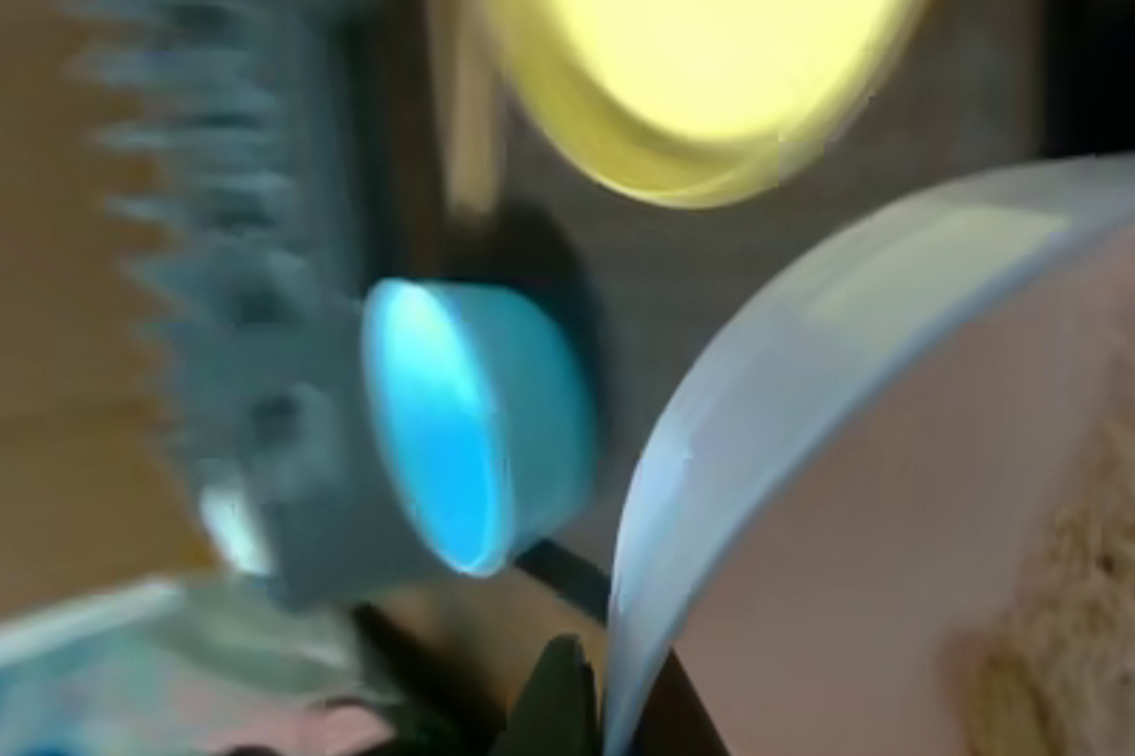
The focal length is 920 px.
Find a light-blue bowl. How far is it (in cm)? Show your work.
Position in the image: (474, 383)
Edge pixels: (445, 284), (520, 548)
Size in pixels = √((520 − 445)² + (548 − 284)²) = 274 px
Actual size ≈ 10.3 cm
Distance = focal length × actual size / size in pixels = 920 × 10.3 / 274 = 34.6 cm
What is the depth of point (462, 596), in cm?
52.6
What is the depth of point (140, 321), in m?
0.94
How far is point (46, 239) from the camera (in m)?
0.88
